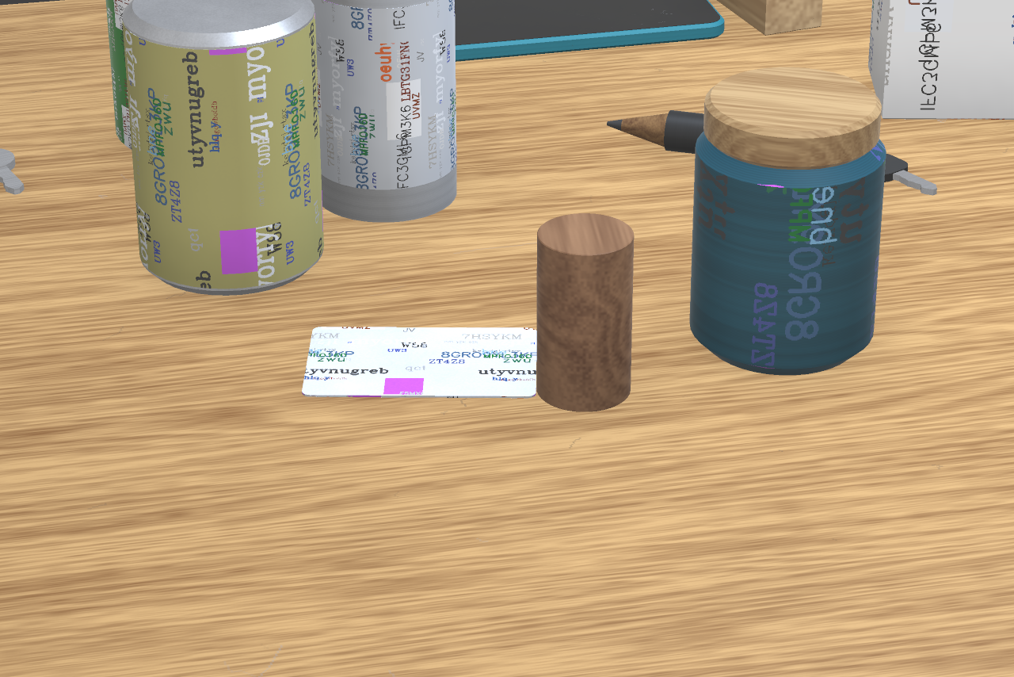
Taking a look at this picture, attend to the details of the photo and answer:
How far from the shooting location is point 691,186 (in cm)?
114.2

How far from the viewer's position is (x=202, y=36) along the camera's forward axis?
3.281 ft

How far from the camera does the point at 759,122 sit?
0.952 m

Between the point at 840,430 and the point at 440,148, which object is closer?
the point at 840,430

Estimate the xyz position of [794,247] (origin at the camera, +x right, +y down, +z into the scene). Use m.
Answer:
(0.103, -0.033, 0.961)

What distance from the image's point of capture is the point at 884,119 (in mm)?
1206

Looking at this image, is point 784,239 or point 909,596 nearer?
point 909,596

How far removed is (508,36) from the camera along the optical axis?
1274 millimetres

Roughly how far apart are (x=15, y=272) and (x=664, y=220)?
0.267m

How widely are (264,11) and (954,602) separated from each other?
35.5 centimetres

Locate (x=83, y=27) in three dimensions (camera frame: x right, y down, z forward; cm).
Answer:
(-20.7, -15.2, 130.9)

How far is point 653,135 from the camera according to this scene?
116.9 centimetres

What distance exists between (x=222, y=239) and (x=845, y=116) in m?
0.248

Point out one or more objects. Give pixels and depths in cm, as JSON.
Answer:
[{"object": "card", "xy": [421, 362], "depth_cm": 100.0}, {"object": "cylinder", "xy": [584, 311], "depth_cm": 94.9}]

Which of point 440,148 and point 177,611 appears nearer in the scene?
point 177,611

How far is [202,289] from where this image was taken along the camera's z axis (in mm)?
1047

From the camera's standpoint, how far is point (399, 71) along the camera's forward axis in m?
1.080

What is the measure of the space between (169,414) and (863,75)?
0.432 m
